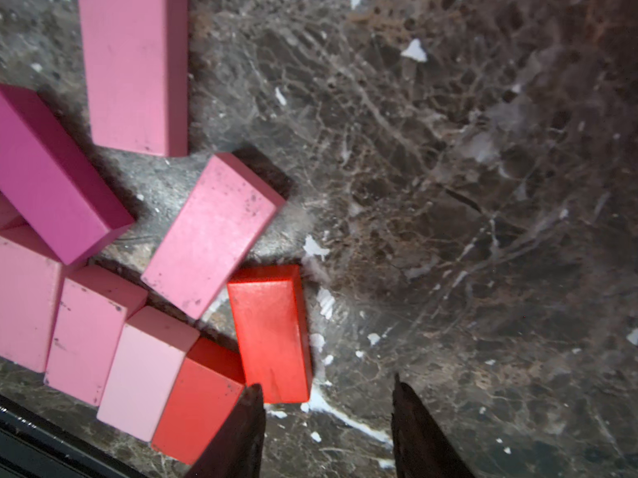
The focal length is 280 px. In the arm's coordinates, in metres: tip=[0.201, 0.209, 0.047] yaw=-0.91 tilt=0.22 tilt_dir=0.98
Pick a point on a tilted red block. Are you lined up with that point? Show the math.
Tilted red block: at (272, 331)
Spot straight below the gripper: (333, 329)
Gap right in the picture ≈ -0.026 m
Gap up in the picture ≈ 0.006 m
Picture right, in the arm's axes = (cos(yaw), sin(yaw)) = (cos(-0.91), sin(-0.91)) = (0.614, -0.790)
Picture up, in the arm's axes = (-sin(yaw), cos(yaw)) = (0.790, 0.614)
Move = gap right × picture right + gap up × picture up = -0.026 × (0.614, -0.790) + 0.006 × (0.790, 0.614) = (-0.011, 0.024) m
Goal = tip + move = (0.201, 0.209) + (-0.011, 0.024) = (0.190, 0.233) m
Distance to move = √((-0.011)² + 0.024²) = 0.026 m
Lined up (within 0.02 m)? 0.026 ≥ 0.02, so no
